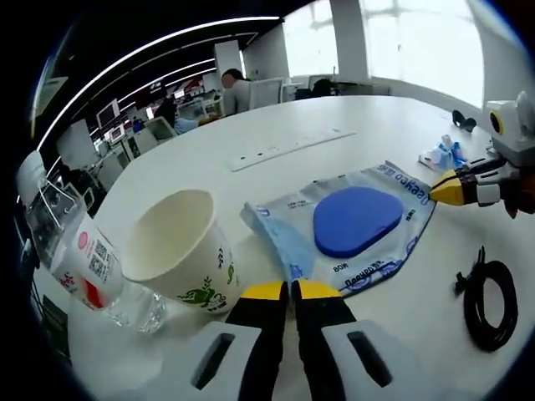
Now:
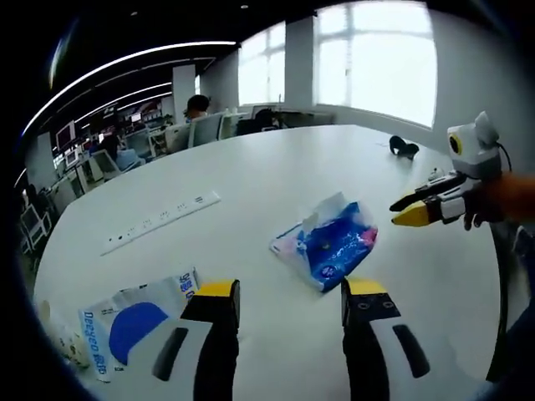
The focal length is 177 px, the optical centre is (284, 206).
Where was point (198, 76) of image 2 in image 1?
[241, 51]
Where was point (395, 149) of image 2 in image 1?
[457, 122]
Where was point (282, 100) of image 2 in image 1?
[336, 72]
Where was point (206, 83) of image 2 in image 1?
[250, 57]
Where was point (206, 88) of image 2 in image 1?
[251, 62]
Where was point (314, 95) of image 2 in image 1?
[369, 68]
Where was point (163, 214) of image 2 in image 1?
[304, 138]
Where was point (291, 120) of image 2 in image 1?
[347, 91]
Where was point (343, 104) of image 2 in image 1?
[398, 78]
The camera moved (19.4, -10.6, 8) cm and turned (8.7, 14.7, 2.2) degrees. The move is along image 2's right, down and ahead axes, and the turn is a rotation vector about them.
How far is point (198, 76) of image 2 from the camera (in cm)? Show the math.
Match in image 1: (241, 51)
Lens distortion: too large to triangulate
Depth by eye ~ 445.1 cm
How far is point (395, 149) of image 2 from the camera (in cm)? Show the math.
Match in image 1: (457, 122)
Lens distortion: too large to triangulate
Depth by eye ~ 71.8 cm
